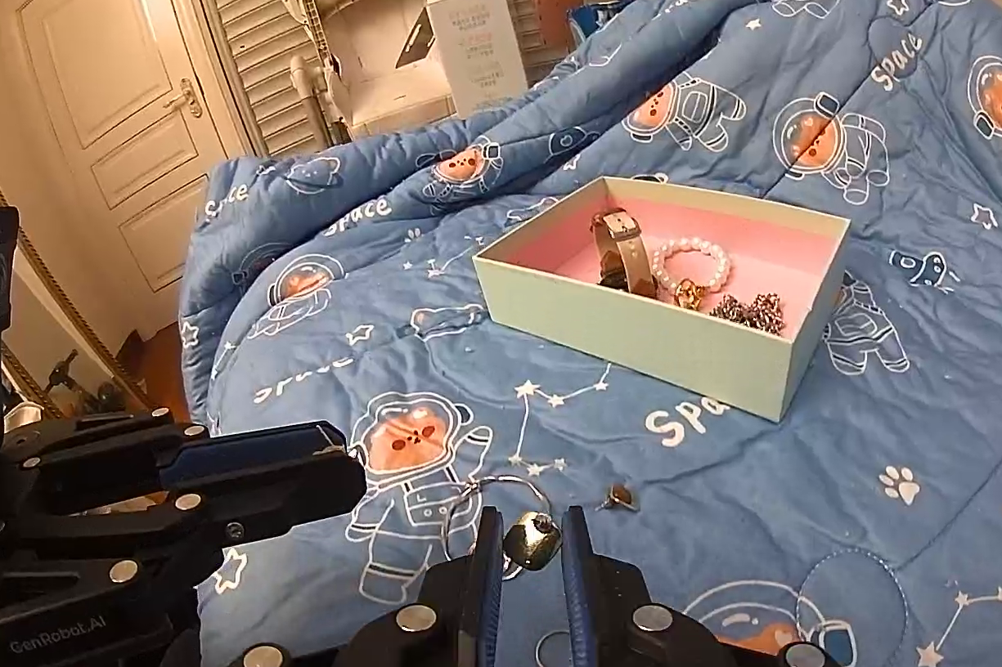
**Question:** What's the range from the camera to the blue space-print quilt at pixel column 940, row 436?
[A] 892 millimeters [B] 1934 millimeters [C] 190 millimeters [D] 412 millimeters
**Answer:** C

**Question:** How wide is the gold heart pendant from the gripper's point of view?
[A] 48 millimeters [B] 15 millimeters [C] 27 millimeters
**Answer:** B

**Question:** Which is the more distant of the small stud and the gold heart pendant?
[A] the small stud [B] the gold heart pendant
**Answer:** A

